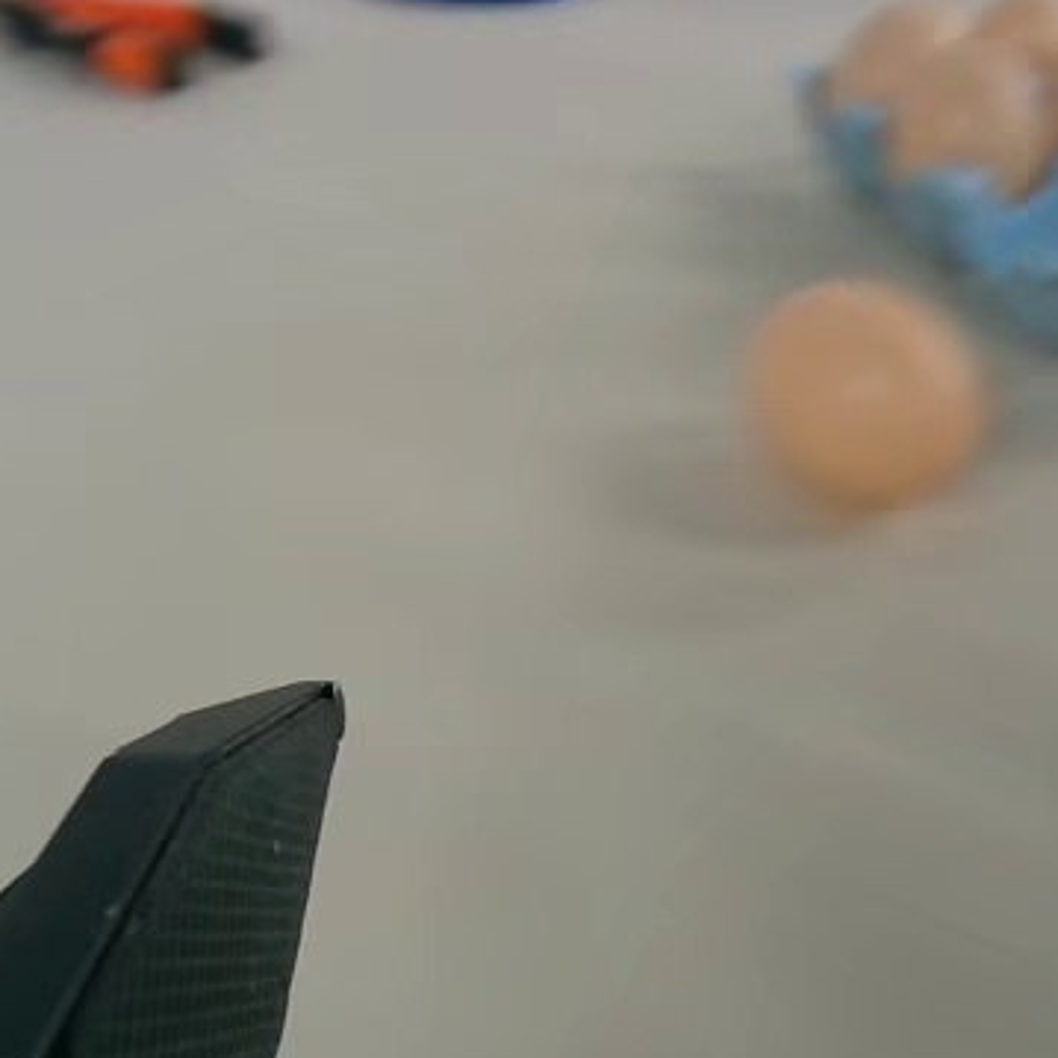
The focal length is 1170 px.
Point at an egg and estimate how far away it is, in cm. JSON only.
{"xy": [862, 393], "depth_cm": 21.3}
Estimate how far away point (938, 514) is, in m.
0.235
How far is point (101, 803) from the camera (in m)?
0.071
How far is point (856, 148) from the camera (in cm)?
31.6
